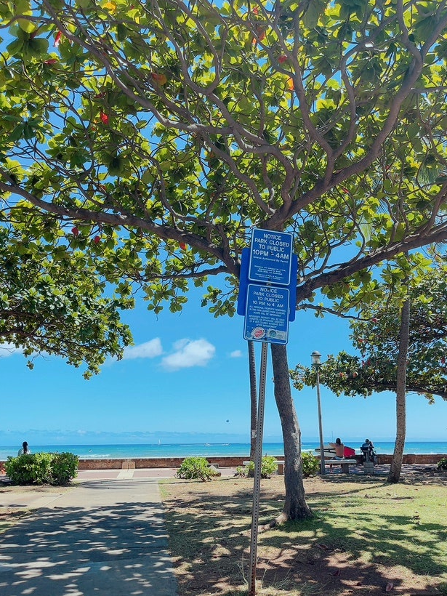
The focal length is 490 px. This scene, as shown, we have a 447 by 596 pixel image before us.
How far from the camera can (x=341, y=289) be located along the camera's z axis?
856cm

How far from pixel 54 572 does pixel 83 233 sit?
5.15 metres

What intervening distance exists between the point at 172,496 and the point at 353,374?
13163mm

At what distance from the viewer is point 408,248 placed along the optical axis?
759 cm

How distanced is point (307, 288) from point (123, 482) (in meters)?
10.6

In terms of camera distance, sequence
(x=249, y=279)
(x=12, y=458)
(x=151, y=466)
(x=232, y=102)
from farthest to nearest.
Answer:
1. (x=151, y=466)
2. (x=12, y=458)
3. (x=232, y=102)
4. (x=249, y=279)

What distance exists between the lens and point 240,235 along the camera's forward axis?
9531 mm

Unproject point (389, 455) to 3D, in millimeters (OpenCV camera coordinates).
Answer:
(8264, 7846, 24121)

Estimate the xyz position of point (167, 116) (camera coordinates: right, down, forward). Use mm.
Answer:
(-828, -2684, 7237)

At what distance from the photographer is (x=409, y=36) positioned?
514cm

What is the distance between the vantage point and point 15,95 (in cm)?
618

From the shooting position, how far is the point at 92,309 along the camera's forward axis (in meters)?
12.8

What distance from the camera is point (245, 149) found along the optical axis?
5.84 m

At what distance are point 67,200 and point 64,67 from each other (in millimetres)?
2100

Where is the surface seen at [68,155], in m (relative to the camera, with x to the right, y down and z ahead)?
(-2.02, -1.87, 6.39)

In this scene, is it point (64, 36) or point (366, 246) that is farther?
point (366, 246)

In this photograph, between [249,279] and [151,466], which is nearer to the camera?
[249,279]

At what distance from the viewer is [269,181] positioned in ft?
22.8

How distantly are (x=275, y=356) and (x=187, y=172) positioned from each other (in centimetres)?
326

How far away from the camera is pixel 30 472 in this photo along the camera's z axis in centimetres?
1525

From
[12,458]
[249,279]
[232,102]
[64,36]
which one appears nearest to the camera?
[249,279]

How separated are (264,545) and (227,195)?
5.43 metres

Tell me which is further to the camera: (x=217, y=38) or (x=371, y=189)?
(x=371, y=189)
